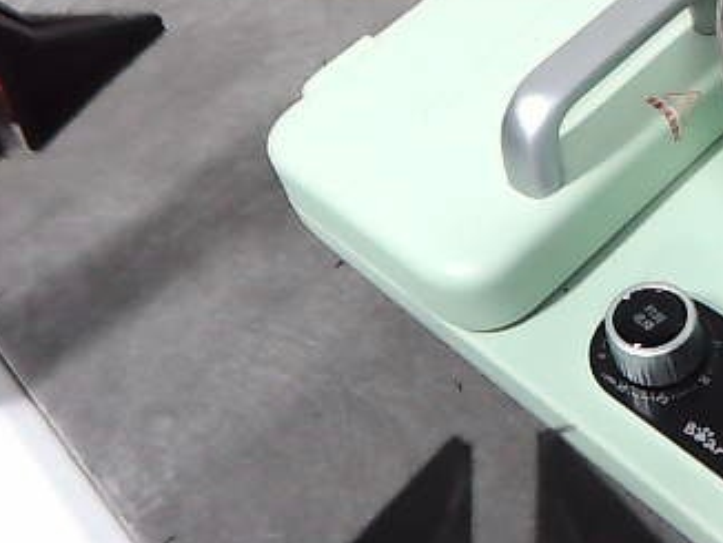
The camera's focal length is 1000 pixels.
The depth of the spot at (280, 537) is 436 mm.
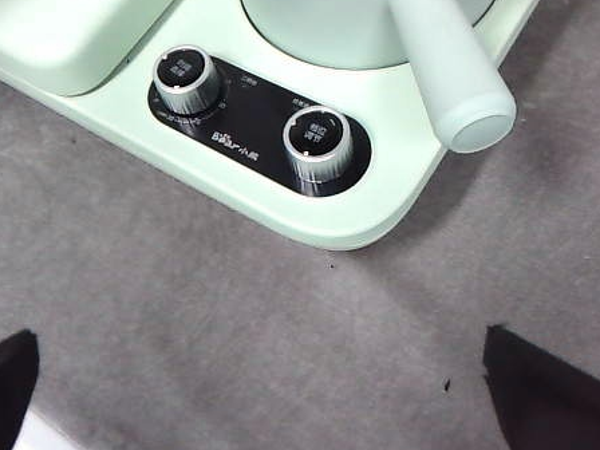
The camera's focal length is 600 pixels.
The depth of the spot at (315, 319) is 330 mm.
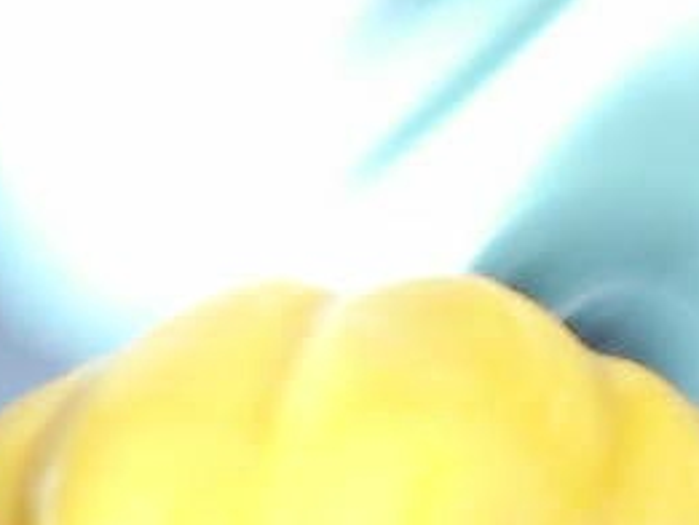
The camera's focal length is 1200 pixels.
The depth of the spot at (601, 76) is 203 mm.
